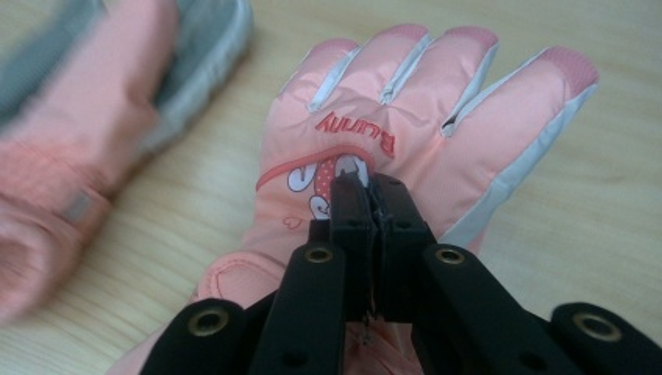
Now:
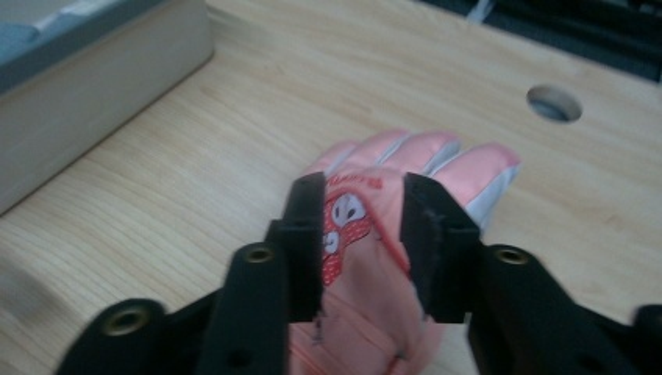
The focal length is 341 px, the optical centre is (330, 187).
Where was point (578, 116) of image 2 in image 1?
out of view
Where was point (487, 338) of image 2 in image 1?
on the gripper
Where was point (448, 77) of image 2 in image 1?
out of view
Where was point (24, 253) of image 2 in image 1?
out of view
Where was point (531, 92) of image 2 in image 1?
out of view
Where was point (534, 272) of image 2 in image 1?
on the gripper
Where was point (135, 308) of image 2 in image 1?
on the gripper
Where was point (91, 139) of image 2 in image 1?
out of view
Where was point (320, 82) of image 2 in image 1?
out of view
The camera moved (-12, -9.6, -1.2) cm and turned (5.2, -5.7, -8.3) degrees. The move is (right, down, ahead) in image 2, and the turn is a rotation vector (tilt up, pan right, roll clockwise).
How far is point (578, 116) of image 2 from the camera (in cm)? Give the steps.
Same point in image 1: out of view, so can't triangulate
Estimated depth ≈ 30.7 cm
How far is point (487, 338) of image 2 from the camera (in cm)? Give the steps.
Same point in image 1: it moves with the camera, so can't triangulate
Estimated depth ≈ 6.7 cm
